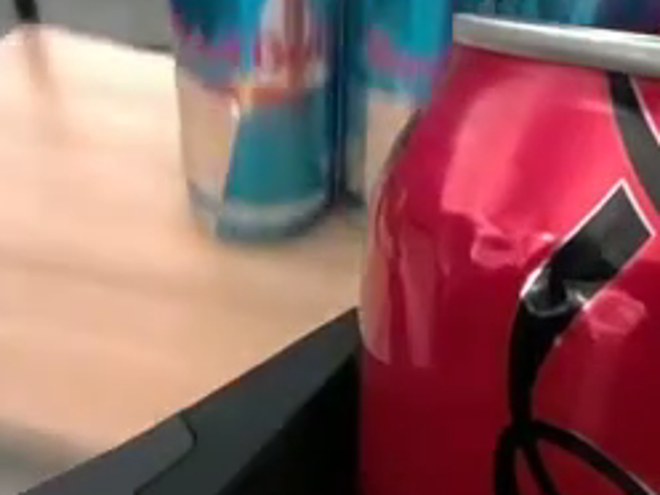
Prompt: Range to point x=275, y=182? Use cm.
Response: 30.5

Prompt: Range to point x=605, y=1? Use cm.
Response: 22.9

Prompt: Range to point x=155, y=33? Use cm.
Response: 213.0

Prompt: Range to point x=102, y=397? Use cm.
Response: 27.0

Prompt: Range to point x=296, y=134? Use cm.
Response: 29.5

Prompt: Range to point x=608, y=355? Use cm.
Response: 6.1

